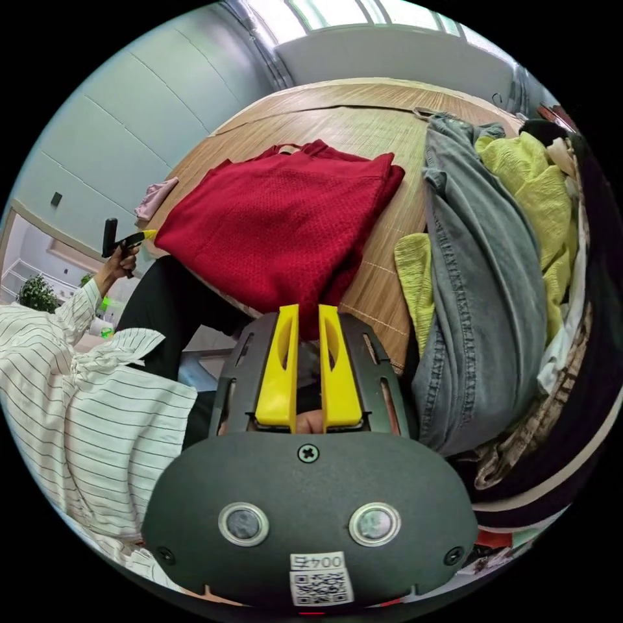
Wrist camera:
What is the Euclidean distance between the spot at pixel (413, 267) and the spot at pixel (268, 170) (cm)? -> approx 36.5 centimetres
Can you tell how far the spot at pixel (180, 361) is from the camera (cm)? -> Its depth is about 41.5 centimetres.
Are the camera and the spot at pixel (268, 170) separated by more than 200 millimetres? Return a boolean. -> true
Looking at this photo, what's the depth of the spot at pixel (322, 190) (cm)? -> 26.7 centimetres.
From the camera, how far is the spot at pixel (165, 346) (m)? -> Somewhere near 0.371 metres.
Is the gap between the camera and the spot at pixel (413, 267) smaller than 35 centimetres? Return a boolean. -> true
